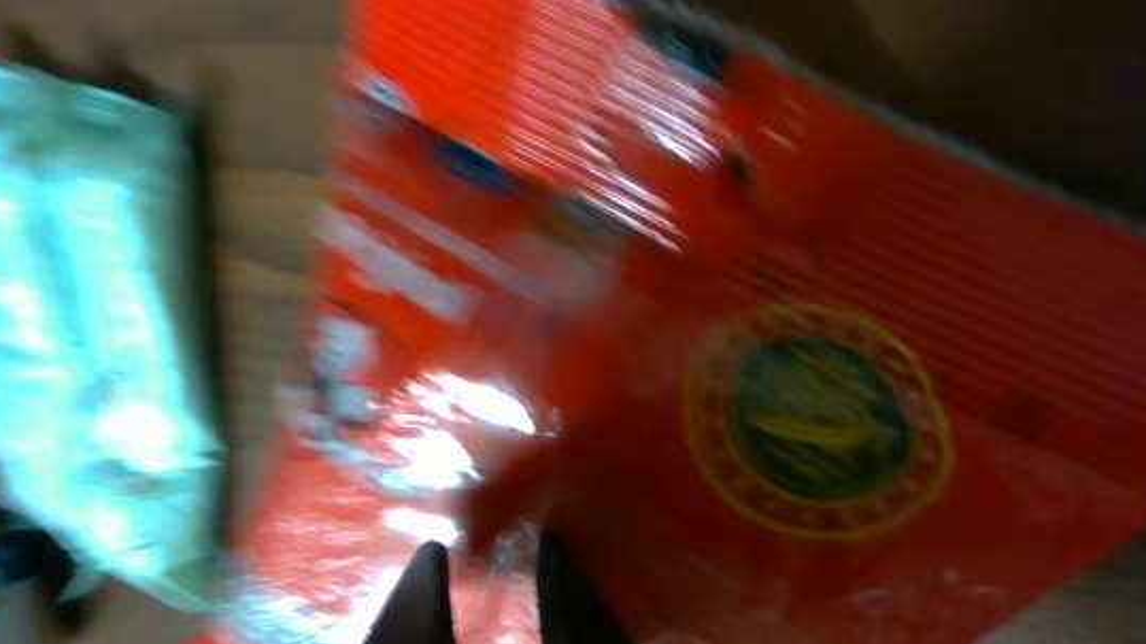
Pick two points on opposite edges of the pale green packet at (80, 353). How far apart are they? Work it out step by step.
Real span ≈ 11.8 cm
Edges: (49, 78), (106, 570)
Apparent span = √((106 − 49)² + (570 − 78)²) = 495 px
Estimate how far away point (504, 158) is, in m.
0.088
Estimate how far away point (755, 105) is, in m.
0.081
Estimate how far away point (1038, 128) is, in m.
0.080
